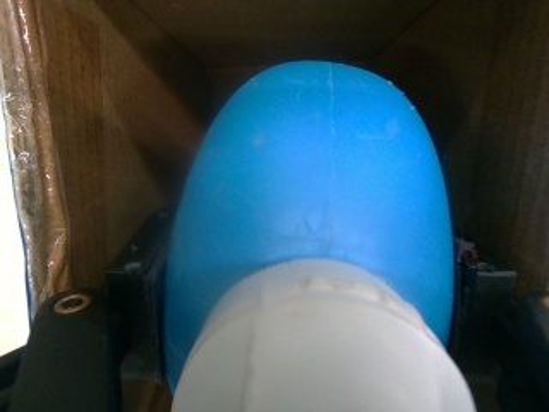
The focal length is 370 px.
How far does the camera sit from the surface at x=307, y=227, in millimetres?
about 65 millimetres

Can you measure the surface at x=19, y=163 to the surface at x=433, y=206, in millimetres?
about 78 millimetres

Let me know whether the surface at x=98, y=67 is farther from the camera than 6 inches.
no

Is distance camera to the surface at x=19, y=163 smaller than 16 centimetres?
yes

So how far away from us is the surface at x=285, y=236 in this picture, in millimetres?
about 65 millimetres

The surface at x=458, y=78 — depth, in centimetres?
about 10.3 centimetres

